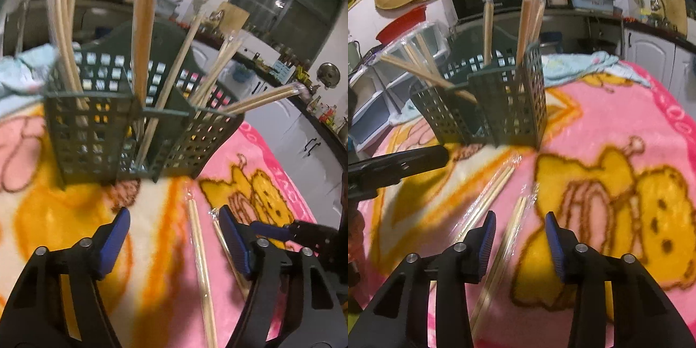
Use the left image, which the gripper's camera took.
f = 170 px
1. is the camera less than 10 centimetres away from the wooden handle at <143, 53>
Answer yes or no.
yes
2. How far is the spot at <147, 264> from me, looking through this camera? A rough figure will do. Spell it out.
fourteen centimetres
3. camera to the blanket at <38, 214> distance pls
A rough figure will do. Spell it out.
twelve centimetres
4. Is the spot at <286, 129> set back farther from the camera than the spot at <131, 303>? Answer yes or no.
yes
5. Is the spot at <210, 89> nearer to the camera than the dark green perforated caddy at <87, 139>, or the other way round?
the dark green perforated caddy at <87, 139>
